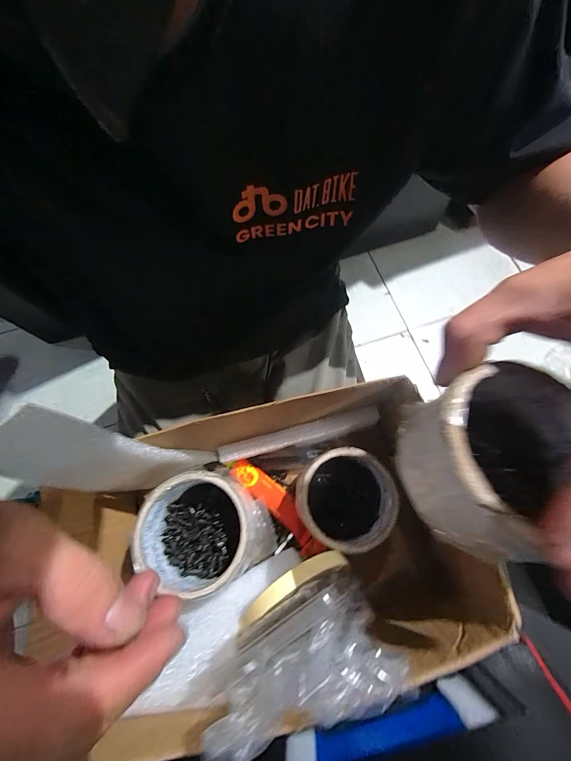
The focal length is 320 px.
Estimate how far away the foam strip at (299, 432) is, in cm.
29.8
